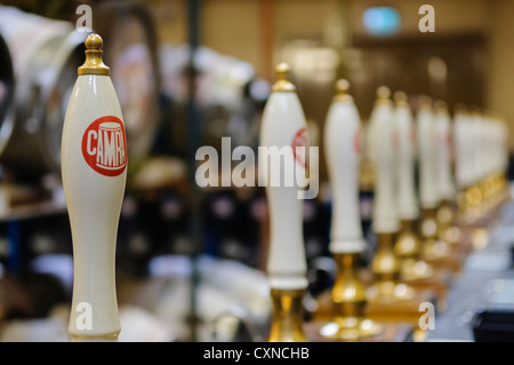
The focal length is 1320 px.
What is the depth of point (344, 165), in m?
1.685
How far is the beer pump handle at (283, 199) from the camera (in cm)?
145.7
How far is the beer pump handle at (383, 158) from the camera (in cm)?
200.8
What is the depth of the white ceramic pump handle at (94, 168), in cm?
122.9
